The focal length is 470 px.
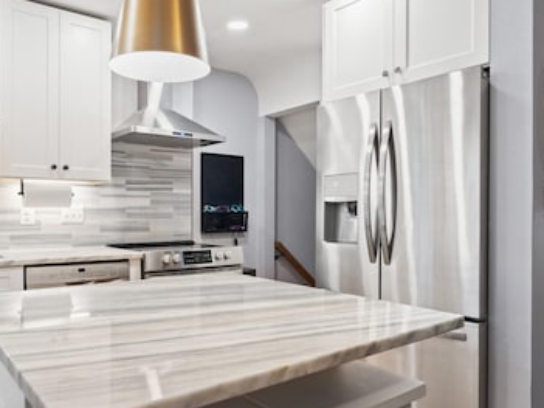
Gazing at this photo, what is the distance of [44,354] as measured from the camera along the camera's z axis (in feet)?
2.95

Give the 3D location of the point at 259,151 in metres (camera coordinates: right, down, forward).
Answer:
(-0.14, -0.51, 4.54)

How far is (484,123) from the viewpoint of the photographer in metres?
2.18

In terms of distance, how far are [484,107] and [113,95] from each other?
249 cm

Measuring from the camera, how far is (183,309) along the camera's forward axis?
1364 mm

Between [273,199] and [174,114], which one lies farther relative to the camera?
[273,199]

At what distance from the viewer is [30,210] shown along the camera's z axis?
304 centimetres

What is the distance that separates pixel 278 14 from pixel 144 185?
1.66 m

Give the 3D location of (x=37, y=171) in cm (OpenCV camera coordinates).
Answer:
(-150, -21, 282)

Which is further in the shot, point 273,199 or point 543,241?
point 273,199

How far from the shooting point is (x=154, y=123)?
3243 mm

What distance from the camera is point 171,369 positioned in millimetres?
859

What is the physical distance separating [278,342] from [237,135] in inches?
138

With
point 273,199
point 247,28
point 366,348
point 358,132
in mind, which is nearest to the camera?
point 366,348

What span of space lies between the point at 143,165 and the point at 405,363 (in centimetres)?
242

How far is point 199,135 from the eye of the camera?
342 centimetres

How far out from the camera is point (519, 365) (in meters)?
2.09

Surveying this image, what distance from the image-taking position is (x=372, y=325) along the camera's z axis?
125 centimetres

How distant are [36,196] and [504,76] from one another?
276cm

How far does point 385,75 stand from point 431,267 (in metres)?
1.05

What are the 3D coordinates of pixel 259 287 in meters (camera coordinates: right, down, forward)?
(-0.06, 0.32, 1.78)

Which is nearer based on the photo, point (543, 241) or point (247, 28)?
point (543, 241)

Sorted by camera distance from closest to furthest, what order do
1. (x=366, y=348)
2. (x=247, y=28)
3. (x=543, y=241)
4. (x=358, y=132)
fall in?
(x=366, y=348)
(x=543, y=241)
(x=358, y=132)
(x=247, y=28)
